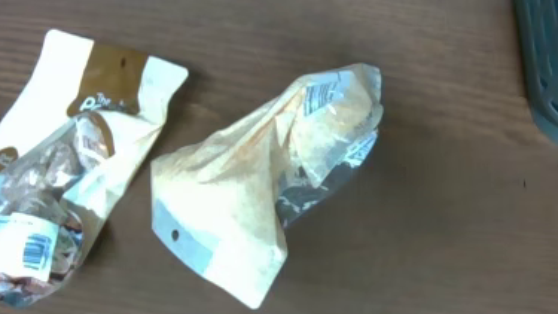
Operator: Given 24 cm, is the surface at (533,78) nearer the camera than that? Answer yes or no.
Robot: No.
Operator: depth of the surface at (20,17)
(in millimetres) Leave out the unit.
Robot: 460
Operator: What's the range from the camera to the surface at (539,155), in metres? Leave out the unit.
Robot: 0.383
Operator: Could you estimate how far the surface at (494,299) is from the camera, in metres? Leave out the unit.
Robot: 0.338
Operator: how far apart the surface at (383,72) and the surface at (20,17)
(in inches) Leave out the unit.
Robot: 12.4
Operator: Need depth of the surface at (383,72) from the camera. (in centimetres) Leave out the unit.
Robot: 42.2
